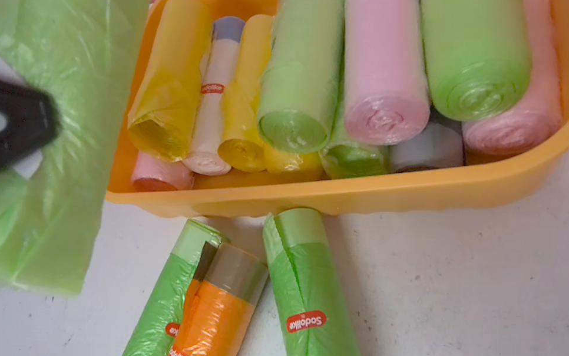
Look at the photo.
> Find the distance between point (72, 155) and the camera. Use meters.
Point (72, 155) is at a depth of 0.14 m.
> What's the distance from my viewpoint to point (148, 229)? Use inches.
Seen from the camera, point (148, 229) lies at a depth of 15 in.
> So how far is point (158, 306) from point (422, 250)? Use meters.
The direct distance between point (158, 306) and point (422, 250) works out to 0.19 m.
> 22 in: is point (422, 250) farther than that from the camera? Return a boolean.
False
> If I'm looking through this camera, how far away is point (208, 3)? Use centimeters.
The distance between the lens and point (208, 3) is 43 cm.
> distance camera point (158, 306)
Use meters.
Point (158, 306) is at a depth of 0.29 m.
